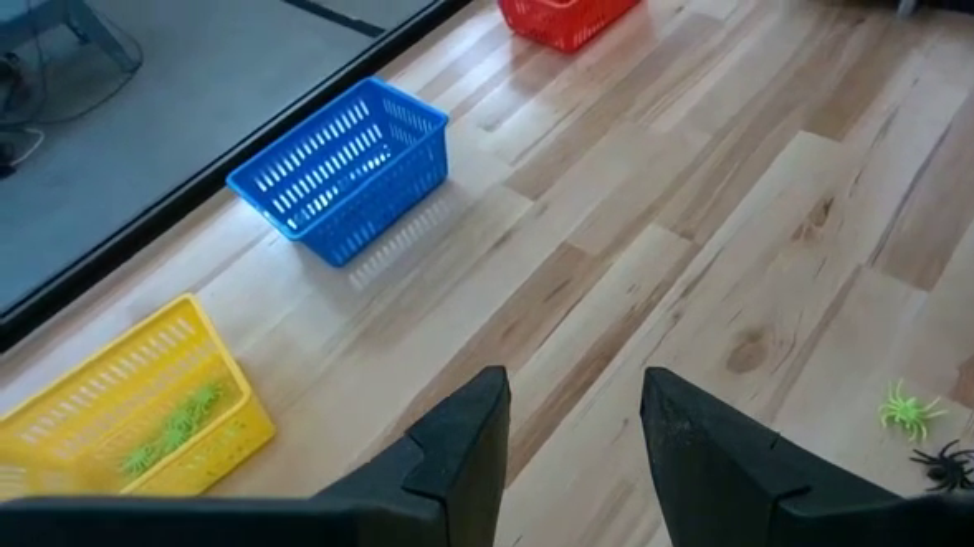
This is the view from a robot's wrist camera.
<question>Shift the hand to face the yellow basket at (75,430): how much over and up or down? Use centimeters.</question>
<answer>You'd go 31.5cm left and 14.5cm down.</answer>
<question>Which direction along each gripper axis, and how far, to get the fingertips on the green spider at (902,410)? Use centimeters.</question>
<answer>Move 19.3cm right, 10.1cm down and 15.9cm forward.</answer>
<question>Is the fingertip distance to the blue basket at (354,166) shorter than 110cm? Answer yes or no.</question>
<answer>yes</answer>
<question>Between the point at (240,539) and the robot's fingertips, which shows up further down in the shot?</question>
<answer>In the shot, the point at (240,539) appears further down.</answer>
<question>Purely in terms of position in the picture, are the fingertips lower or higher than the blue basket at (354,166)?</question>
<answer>In the picture, the fingertips appear lower than the blue basket at (354,166).</answer>
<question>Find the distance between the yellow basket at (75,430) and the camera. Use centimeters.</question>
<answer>The depth is 35.2cm.</answer>
